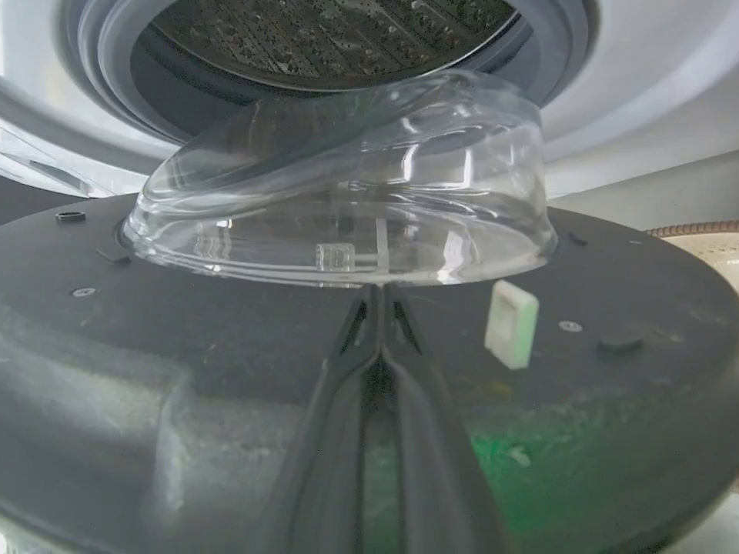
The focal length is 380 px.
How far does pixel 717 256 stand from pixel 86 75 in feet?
2.036

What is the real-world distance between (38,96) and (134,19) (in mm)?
134

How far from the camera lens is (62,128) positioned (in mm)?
294

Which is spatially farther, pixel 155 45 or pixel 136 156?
pixel 136 156

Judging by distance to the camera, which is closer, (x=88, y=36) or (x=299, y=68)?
(x=88, y=36)

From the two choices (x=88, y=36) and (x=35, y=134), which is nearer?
(x=88, y=36)

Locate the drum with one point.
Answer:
[335,31]

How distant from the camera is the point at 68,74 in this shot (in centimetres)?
21.7

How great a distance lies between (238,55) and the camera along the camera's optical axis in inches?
15.49

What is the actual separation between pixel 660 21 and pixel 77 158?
43.9cm

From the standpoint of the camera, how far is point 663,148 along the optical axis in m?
0.381

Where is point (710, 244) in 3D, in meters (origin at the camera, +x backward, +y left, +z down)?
(-0.389, -0.362, -0.035)

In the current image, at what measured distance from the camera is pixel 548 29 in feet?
0.664

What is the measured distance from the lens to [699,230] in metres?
0.341

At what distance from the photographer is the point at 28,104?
0.825 ft

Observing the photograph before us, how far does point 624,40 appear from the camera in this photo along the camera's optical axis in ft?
0.702

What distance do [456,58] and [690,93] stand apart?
0.674ft

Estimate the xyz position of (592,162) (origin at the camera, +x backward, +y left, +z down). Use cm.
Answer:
(-41.7, -24.9, -12.8)
